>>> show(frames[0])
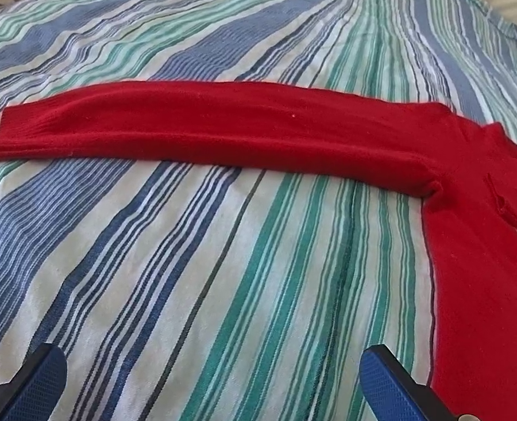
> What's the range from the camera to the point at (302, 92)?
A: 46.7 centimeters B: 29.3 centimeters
B
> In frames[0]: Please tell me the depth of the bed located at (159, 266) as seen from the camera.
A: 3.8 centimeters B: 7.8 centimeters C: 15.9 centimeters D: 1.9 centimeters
C
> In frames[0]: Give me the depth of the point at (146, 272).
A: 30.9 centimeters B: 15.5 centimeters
B
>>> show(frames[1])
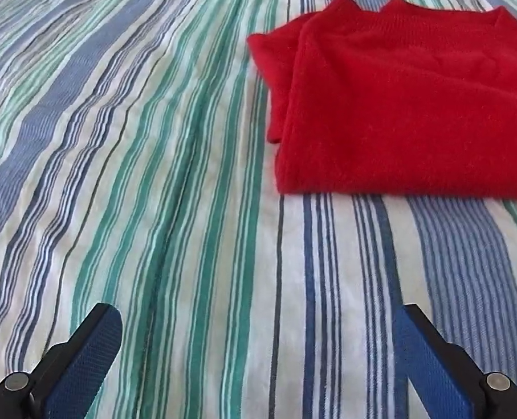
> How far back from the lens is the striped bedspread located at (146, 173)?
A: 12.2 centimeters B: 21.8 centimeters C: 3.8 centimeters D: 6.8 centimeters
B
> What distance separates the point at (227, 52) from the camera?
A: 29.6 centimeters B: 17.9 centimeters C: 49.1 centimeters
A
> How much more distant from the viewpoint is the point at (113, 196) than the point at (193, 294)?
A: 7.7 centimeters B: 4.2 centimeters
B
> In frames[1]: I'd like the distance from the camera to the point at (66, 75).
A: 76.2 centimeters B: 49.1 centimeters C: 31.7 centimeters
C
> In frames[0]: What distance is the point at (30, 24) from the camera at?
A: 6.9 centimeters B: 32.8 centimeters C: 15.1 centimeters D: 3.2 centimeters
B
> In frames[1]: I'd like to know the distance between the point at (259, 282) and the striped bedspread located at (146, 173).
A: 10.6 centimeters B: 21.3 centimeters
A
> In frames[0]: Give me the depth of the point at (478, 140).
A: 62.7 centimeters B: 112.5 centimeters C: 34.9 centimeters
C
